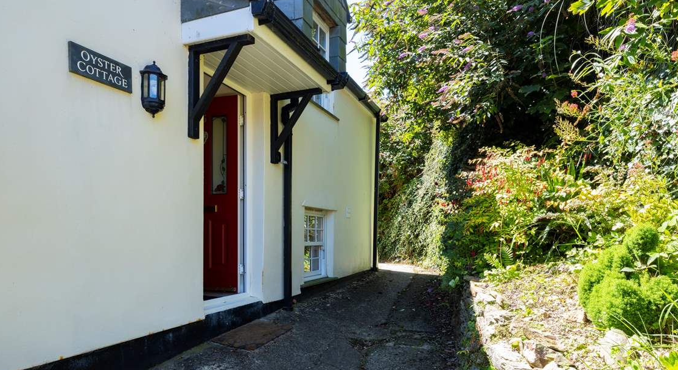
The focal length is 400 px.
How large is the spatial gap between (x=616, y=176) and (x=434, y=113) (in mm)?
3579

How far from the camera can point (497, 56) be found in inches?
218

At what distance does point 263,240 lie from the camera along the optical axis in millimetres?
4749

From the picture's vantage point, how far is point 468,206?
5381mm

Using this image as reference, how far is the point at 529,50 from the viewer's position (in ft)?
17.2

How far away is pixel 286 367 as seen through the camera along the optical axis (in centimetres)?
344

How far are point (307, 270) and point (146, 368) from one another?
11.3 feet

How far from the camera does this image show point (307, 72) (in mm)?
4398

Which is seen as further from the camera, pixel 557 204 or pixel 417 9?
pixel 417 9

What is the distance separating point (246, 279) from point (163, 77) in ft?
7.99

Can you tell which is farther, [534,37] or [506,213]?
[534,37]

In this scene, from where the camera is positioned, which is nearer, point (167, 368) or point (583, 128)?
point (167, 368)

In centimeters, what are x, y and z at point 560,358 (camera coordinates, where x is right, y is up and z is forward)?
(123, -97, 224)

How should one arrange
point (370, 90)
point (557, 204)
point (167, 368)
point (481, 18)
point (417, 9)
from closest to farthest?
point (167, 368)
point (557, 204)
point (481, 18)
point (417, 9)
point (370, 90)

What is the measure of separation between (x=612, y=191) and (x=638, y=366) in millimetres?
1935

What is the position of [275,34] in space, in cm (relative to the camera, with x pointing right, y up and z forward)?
(-58, 137, 366)

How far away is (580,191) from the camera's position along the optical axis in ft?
12.1

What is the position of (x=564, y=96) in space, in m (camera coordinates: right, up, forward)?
(2.86, 1.12, 5.06)

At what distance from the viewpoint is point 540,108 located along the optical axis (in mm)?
5190

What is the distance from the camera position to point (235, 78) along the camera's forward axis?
14.5 feet

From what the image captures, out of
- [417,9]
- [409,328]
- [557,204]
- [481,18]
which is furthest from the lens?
[417,9]

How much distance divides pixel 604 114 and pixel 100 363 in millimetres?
4689

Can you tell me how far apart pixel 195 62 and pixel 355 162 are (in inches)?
200
